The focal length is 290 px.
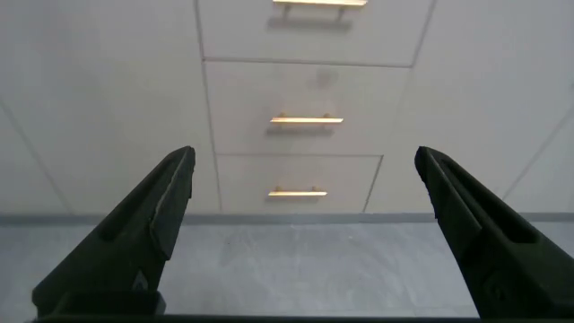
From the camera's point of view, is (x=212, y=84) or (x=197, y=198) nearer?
(x=212, y=84)

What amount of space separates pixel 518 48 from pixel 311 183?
537mm

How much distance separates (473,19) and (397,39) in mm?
142

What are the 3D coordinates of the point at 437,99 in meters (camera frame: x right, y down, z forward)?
(0.338, -0.138, 0.651)

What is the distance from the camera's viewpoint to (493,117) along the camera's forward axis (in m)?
0.700

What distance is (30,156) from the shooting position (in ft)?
2.169

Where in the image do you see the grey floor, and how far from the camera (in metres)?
[297, 260], 0.804 metres

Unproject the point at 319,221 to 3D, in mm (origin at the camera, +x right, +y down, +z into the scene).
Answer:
(105, 185, 904)

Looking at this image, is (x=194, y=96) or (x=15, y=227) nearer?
(x=194, y=96)

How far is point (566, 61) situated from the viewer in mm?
616

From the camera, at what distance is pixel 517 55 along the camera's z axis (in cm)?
59.8

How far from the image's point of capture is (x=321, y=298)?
28.79 inches

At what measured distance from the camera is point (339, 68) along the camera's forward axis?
58.3 centimetres

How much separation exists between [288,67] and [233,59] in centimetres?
10.6

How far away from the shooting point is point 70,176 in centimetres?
70.9

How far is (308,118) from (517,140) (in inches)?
22.24

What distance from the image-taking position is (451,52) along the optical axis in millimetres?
583
